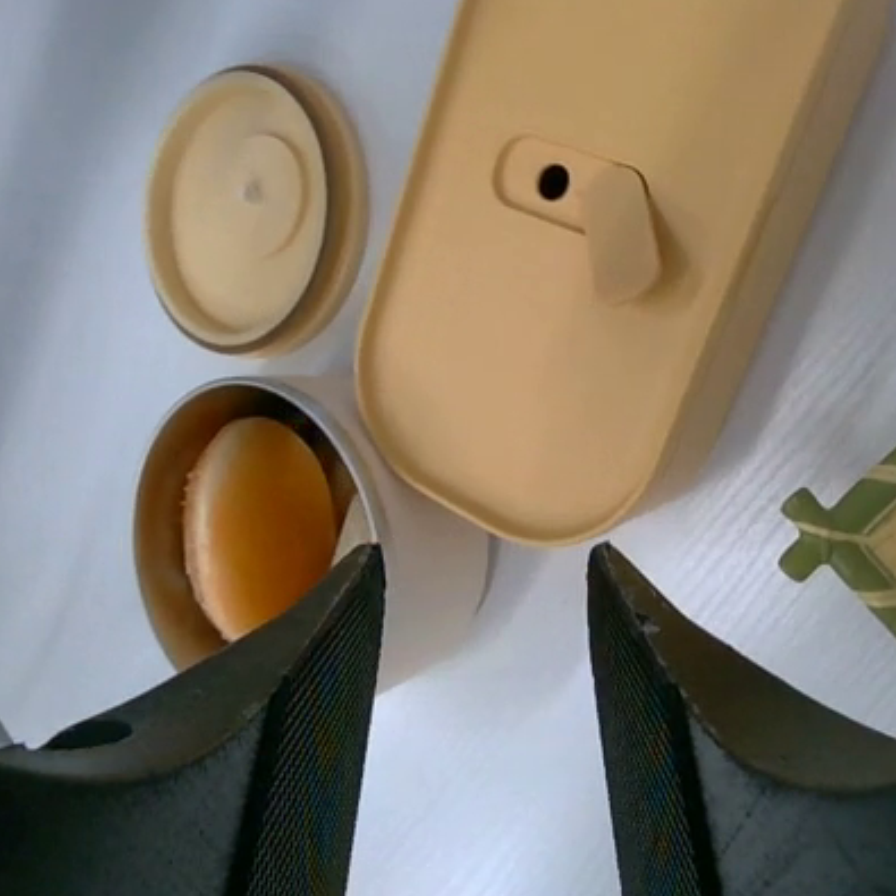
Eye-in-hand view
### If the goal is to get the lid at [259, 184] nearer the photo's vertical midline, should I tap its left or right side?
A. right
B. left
B

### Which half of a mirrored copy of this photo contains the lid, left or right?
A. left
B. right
B

